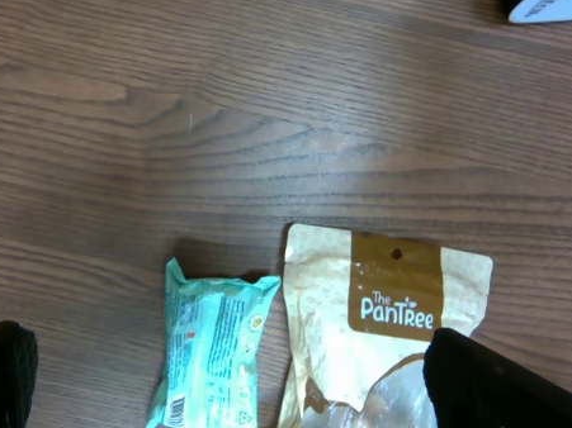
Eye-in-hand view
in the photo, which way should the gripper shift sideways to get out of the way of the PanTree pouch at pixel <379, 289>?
Left
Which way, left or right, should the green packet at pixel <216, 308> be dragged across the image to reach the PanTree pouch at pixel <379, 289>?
Right
